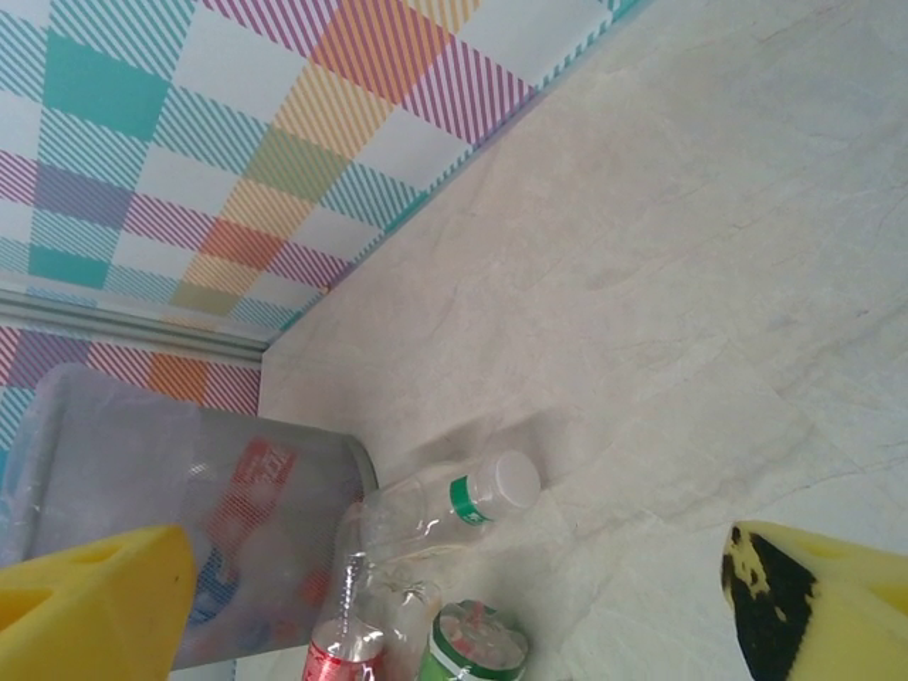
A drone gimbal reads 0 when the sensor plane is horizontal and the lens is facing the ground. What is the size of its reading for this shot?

55 deg

